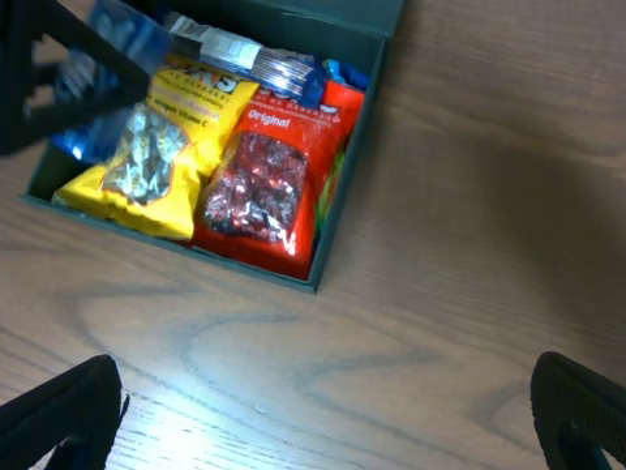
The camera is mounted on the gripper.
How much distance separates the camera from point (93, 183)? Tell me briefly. 29.9 cm.
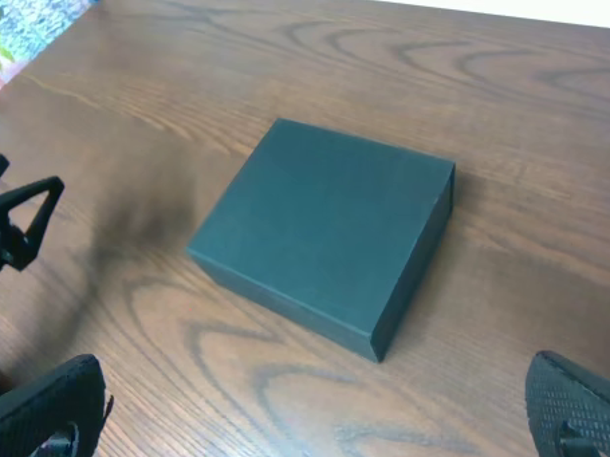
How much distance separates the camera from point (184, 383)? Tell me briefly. 44.5 cm.
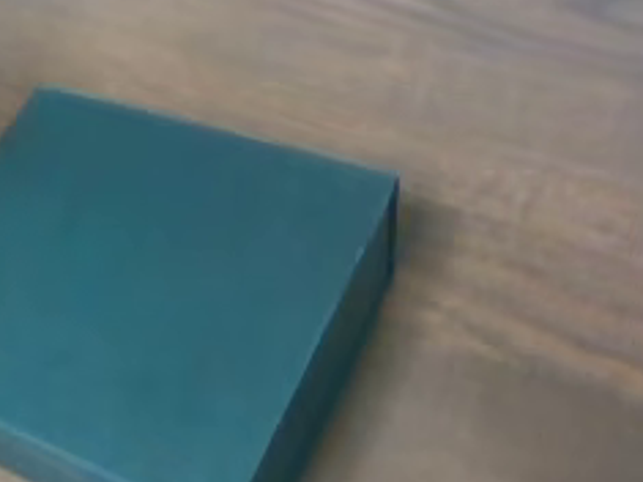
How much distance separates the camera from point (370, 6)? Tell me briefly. 60.6 cm.
